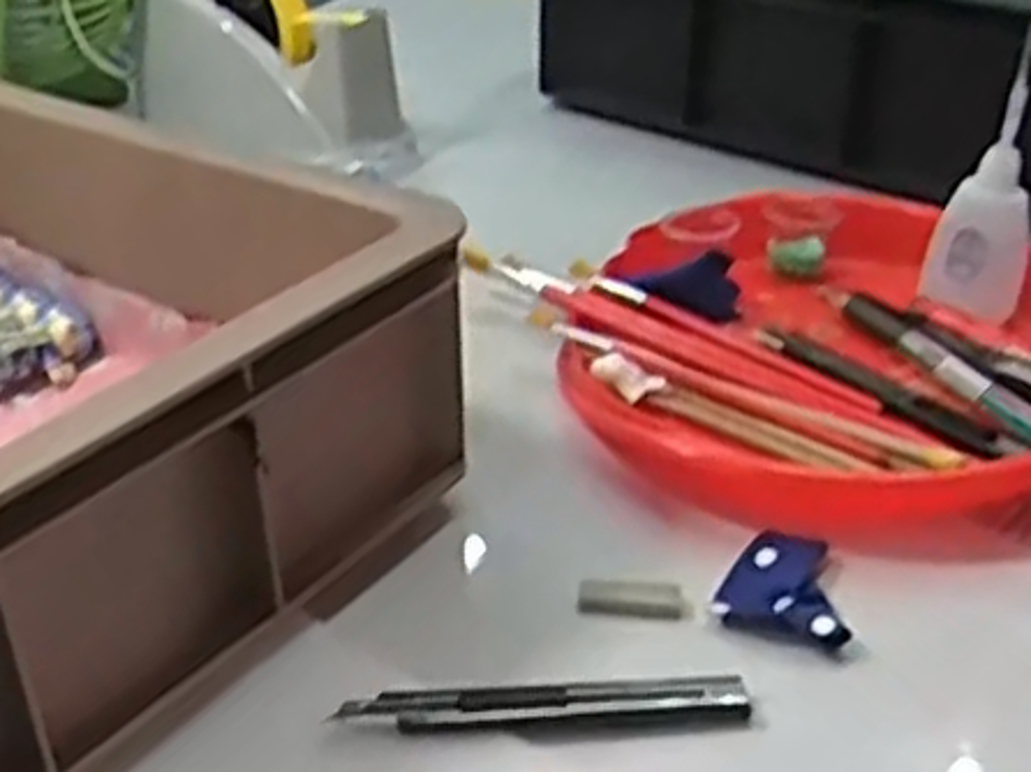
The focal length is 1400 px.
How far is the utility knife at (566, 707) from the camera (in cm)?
46.4
